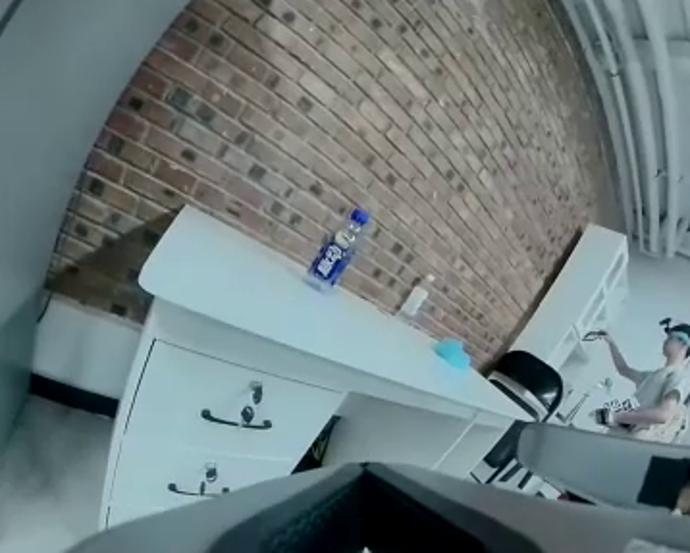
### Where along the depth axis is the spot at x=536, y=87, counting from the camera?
Roughly 109.7 centimetres from the viewpoint.

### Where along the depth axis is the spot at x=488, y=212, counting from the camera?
Roughly 123.1 centimetres from the viewpoint.

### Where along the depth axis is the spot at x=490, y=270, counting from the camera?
Roughly 137.5 centimetres from the viewpoint.

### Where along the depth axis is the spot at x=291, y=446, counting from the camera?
Roughly 46.3 centimetres from the viewpoint.

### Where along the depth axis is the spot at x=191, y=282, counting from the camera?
Roughly 30.1 centimetres from the viewpoint.

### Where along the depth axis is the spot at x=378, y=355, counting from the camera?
Roughly 49.7 centimetres from the viewpoint.

